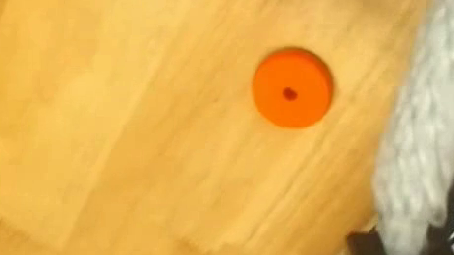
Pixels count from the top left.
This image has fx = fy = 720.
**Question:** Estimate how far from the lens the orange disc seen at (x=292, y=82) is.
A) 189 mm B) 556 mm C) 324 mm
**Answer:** C

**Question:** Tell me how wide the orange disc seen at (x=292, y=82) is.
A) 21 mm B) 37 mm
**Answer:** B

